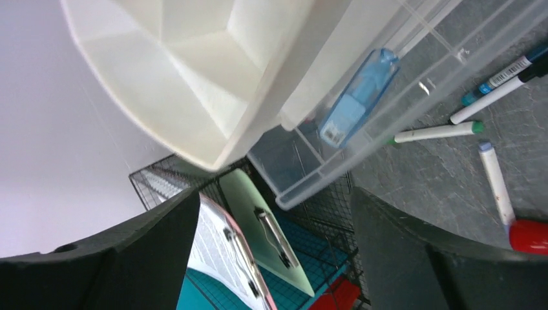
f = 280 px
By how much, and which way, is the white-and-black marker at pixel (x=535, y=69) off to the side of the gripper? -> 21.0 cm to the right.
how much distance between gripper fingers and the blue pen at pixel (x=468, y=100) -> About 23.3 cm straight-line.
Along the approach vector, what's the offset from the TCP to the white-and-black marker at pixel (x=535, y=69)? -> Approx. 11.4 cm.
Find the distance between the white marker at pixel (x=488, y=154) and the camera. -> Roughly 27.6 cm from the viewpoint.
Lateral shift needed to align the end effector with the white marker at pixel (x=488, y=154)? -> About 21.2 cm to the right, I think.
